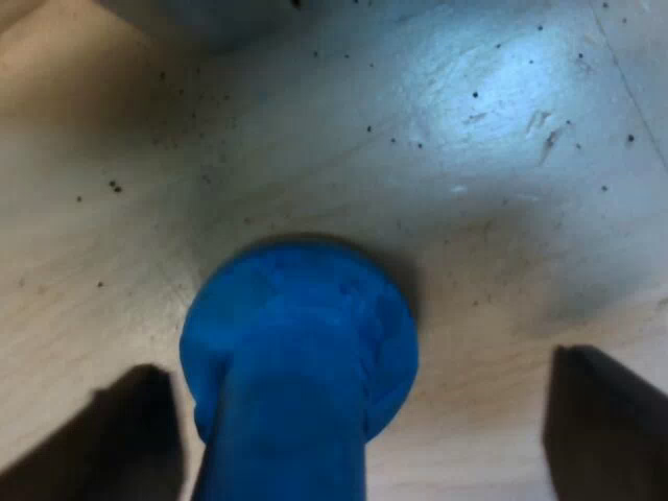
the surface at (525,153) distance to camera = 5.1 inches
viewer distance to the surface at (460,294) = 5.6 inches
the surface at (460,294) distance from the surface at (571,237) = 1.0 inches
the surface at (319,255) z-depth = 5.0 inches
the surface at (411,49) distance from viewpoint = 4.8 inches
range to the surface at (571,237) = 5.4 inches
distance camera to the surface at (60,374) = 5.9 inches
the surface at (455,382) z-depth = 5.9 inches
